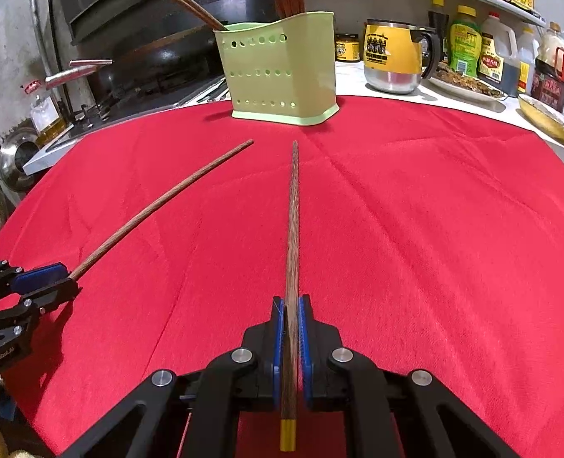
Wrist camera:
[request] Range to point <158, 360> in m? Reply in plain English.
[reply] About 0.116m.
[request] So how far away from us is point <330, 186> in this picture in m? Reply in plain English.
[reply] Close to 0.197m.
[request] What depth would a depth sensor at the camera report for point <191, 47> in m? Reply in plain English.
[reply] Somewhere near 0.479m.
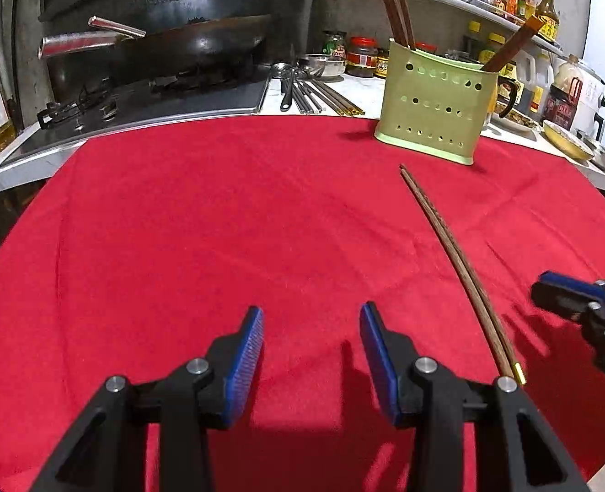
[request] Range to point <374, 127> in m? Reply in plain English.
[reply] About 0.370m.
[request] So how far away from us is point <234, 366> in this picture in m? Reply in plain English.
[reply] Close to 0.079m.
[request] What depth would a depth sensor at the camera report for point <387, 135> in m? Reply in plain English.
[reply] Somewhere near 0.333m.
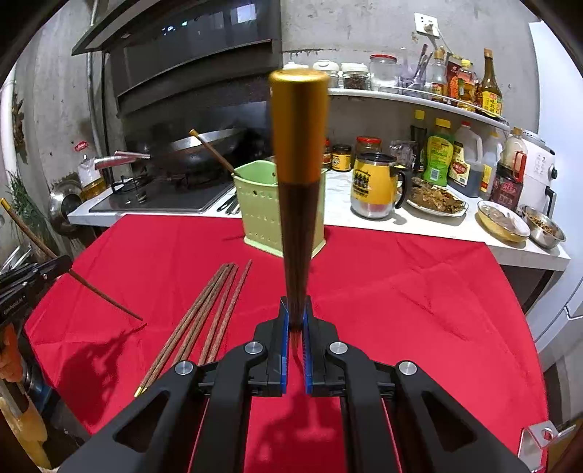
[request] Range to point <479, 182> in m? Reply in plain English.
[reply] About 0.547m.
[request] So how far away from us is point <333, 387> in this picture in m? Reply in plain English.
[reply] Close to 0.062m.
[request] What depth would a depth sensor at the camera report for point <328, 194> in m? Reply in plain English.
[reply] Somewhere near 0.585m.
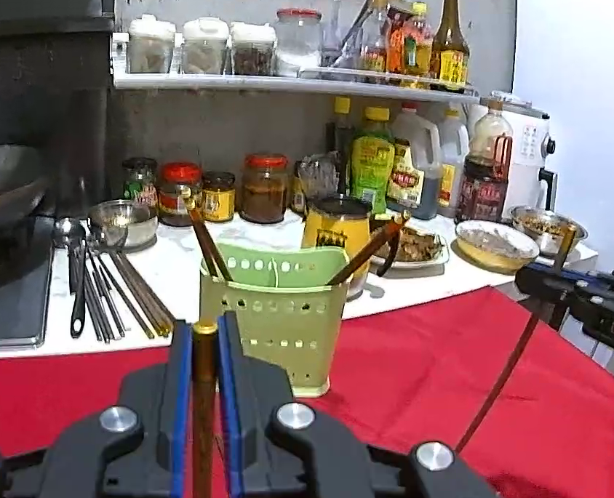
[request] Range to point <376, 43> in m? Reply in plain English.
[reply] About 0.849m.
[request] So how far away from us is point <160, 121> in this picture in m? Reply in plain English.
[reply] Close to 0.794m.
[request] What depth would a depth sensor at the camera report for point <137, 171> in m? Reply in plain English.
[reply] Somewhere near 0.760m.
